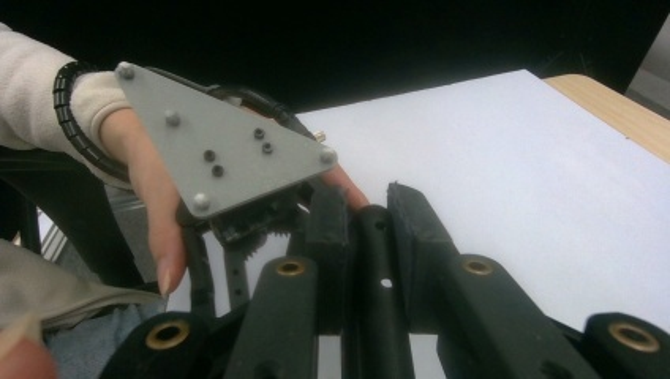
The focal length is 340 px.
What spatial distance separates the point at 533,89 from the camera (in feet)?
1.58

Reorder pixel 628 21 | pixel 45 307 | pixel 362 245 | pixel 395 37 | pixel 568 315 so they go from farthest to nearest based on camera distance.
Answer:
pixel 628 21
pixel 395 37
pixel 45 307
pixel 568 315
pixel 362 245

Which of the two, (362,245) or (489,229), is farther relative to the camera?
(489,229)

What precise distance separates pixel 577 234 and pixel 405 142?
203 mm

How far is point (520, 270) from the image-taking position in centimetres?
28.0

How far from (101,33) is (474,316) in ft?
2.80

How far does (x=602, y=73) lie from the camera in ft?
3.92

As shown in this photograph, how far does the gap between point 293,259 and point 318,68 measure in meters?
0.88

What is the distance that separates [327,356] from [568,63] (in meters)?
1.45

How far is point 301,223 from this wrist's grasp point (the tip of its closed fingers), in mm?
81

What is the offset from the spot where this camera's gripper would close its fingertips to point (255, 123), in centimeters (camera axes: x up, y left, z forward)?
(3.4, 4.2, 3.1)

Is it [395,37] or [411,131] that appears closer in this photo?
[411,131]

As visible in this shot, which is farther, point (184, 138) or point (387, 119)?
point (387, 119)

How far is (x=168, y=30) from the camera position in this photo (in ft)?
2.35

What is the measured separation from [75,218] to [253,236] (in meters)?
0.37

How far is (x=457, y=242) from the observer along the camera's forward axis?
0.31m

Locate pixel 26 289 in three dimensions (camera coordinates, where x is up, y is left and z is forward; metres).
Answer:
(-0.109, 0.337, 0.372)

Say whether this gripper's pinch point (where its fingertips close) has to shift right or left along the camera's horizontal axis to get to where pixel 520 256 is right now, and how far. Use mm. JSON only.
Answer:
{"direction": "right", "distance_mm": 149}

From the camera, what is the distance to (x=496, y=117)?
44.1 cm

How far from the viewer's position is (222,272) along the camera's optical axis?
1.027 feet

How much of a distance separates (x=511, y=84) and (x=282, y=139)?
1.537 ft

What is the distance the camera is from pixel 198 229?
0.18 m

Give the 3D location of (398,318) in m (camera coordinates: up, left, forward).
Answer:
(-0.029, -0.014, 0.077)

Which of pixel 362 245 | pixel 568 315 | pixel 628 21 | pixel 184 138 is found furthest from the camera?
pixel 628 21

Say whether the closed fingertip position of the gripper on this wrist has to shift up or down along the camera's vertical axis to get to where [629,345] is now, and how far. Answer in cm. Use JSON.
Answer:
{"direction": "down", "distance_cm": 1.8}

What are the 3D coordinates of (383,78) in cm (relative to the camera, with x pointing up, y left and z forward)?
(32.0, -13.8, 98.2)

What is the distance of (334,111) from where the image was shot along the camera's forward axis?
1.642 feet
